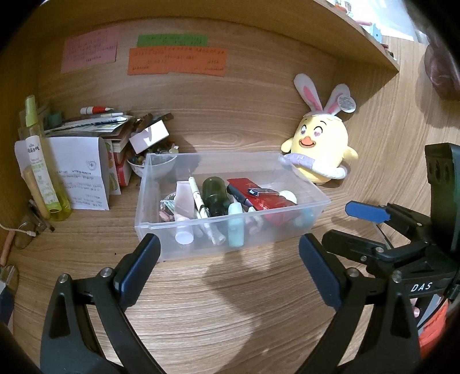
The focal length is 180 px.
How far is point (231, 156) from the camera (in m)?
0.32
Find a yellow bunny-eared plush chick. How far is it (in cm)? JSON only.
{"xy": [322, 152], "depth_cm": 34.6}
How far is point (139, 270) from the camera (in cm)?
7.6
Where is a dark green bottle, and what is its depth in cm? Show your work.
Position in the image: (214, 196)
Edges: (202, 200), (226, 193)
Size in pixels = √((226 - 202)² + (200 - 193)²) = 25 px
Actual size ≈ 3.9 cm
Distance = focal length · actual size / size in pixels = 180 · 3.9 / 25 = 28.1 cm
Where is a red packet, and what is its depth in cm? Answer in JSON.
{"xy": [259, 196], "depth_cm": 27.3}
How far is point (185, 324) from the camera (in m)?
0.14
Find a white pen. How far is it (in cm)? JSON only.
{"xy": [197, 196], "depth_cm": 26.5}
